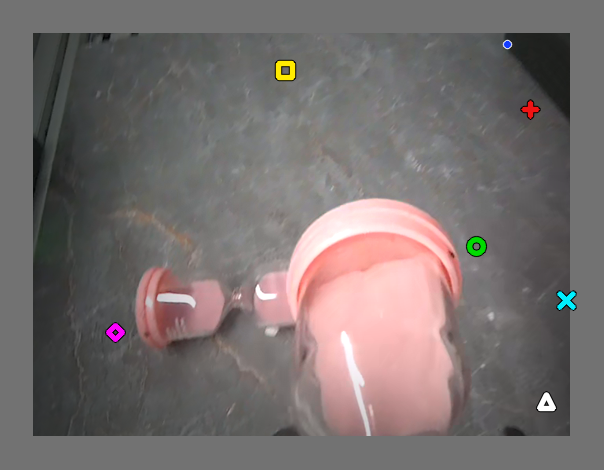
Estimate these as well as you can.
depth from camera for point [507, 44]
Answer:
0.423 m
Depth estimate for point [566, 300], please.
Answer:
0.300 m
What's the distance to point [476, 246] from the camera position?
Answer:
0.334 m
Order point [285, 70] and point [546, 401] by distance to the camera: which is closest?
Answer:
point [546, 401]
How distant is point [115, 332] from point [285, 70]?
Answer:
0.248 m
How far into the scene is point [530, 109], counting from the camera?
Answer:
0.392 m
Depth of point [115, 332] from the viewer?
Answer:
0.359 m
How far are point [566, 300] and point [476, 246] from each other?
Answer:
0.064 m
